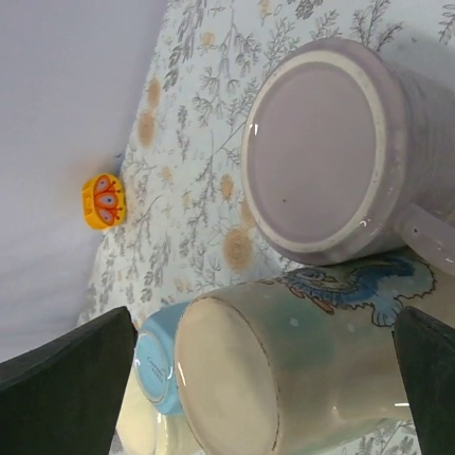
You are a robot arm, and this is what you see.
To reach the mug @ [362, 156] starting at the blue cup @ [153, 353], which would be the wrong way to move in the image, right or left?
left
Would 'it's to the right of the mug @ [362, 156]' be a correct hint for locating the blue cup @ [153, 353] in this photo?
no
Is the sign of range_to(the mug @ [362, 156]) minus range_to(the blue cup @ [153, 353]) negative or positive?
negative
